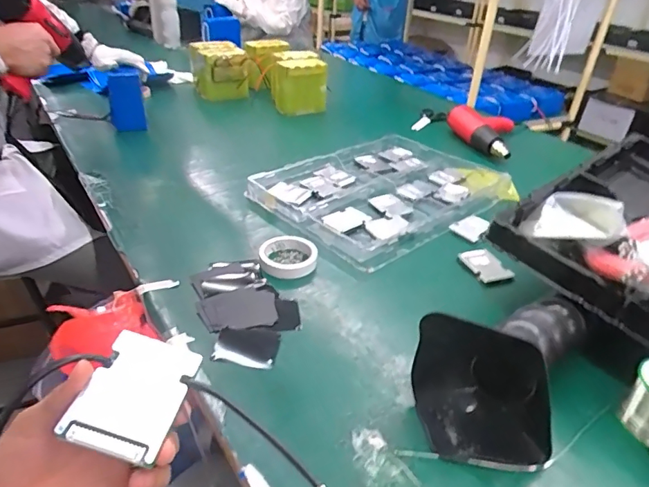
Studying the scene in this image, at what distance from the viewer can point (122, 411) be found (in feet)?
0.95

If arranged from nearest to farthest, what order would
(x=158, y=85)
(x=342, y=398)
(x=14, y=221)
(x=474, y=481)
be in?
(x=474, y=481) < (x=342, y=398) < (x=14, y=221) < (x=158, y=85)

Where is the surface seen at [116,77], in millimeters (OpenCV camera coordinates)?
(-506, -404, 1129)

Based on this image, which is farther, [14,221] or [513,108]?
[513,108]

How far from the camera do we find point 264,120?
1.54m

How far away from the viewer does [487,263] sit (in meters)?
0.77

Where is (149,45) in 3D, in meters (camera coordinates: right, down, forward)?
(-0.810, -0.919, 2.149)

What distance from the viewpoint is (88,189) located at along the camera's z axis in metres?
0.92

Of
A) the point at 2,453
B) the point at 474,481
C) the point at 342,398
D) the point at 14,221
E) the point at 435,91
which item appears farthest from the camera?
the point at 435,91

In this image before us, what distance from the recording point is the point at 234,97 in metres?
1.47

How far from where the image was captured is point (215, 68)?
1.36 meters

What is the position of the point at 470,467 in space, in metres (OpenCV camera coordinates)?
(0.146, 0.225, 0.465)

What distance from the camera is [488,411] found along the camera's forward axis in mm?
504

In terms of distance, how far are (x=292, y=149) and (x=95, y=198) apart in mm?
897

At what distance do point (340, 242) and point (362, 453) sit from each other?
0.40 m

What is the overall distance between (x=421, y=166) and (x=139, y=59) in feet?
2.48

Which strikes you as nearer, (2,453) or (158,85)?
(2,453)

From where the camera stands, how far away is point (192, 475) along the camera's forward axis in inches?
25.07

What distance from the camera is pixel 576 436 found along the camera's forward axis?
502 mm

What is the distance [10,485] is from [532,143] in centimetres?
148.5

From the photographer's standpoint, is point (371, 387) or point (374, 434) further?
point (371, 387)

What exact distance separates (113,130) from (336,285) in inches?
34.16

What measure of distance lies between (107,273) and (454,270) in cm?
68.1
